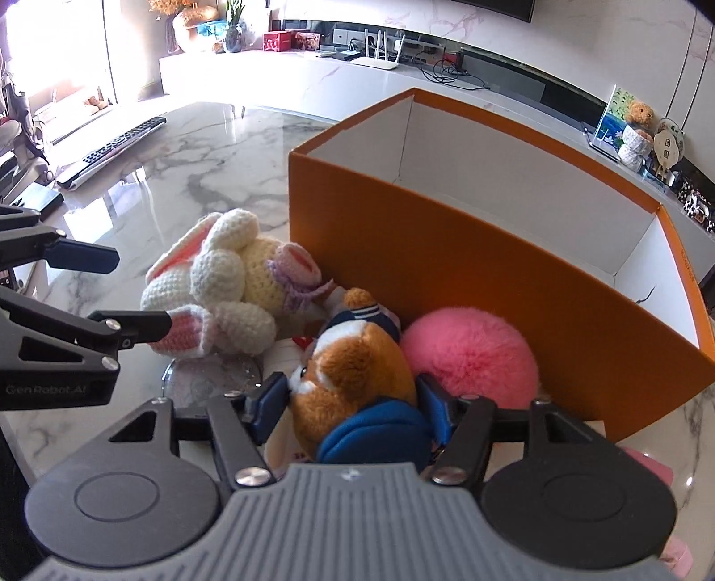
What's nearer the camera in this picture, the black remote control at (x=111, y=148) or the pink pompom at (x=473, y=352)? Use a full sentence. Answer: Of the pink pompom at (x=473, y=352) and the black remote control at (x=111, y=148), the one nearer the lens is the pink pompom.
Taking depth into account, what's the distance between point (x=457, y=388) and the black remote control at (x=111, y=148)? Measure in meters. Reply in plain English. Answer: Straight-line distance, point (x=457, y=388) to the black remote control at (x=111, y=148): 0.603 m.
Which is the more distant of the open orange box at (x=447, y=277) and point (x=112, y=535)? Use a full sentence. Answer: Looking at the open orange box at (x=447, y=277) and point (x=112, y=535), the one further back is the open orange box at (x=447, y=277).
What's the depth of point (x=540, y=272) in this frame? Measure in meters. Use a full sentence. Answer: In camera coordinates, point (x=540, y=272) has a depth of 0.147 m.
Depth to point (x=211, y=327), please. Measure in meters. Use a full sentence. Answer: The estimated depth of point (x=211, y=327) from the camera is 0.174 m.
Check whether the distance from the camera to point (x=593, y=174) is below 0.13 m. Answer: no
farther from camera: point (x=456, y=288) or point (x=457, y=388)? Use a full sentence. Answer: In this photo, of point (x=456, y=288) and point (x=457, y=388), the more distant one is point (x=456, y=288).
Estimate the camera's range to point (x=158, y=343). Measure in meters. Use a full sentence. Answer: The camera is separated from point (x=158, y=343) by 0.180 m.
